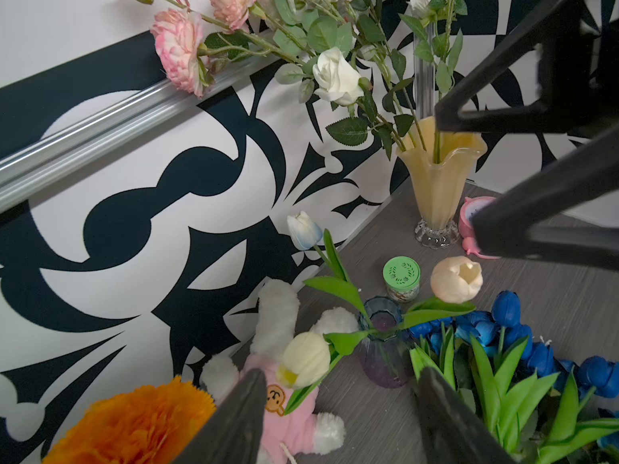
The breadth of the cream tulip at (456, 276) is about 0.037m.
The depth of the blue tulip at (600, 373) is 0.318m.
